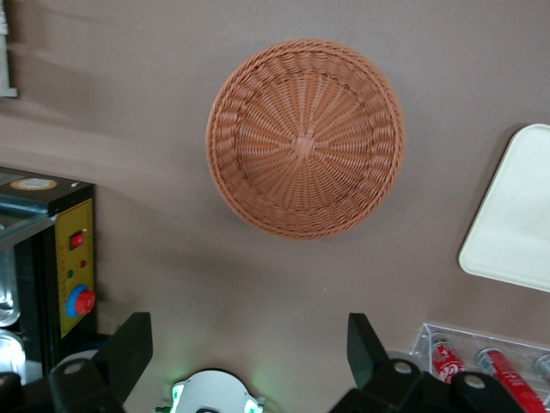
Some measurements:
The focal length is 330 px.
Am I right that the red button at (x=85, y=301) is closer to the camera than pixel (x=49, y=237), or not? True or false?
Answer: false
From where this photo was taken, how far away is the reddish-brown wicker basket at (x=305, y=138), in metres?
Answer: The reddish-brown wicker basket at (x=305, y=138) sits about 0.533 m away.
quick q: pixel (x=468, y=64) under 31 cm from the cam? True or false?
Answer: false
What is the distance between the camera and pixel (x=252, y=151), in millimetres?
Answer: Somewhere near 545 mm.
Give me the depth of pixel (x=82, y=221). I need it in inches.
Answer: About 22.3 in.
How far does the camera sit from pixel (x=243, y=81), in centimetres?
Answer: Depth: 48.1 cm.
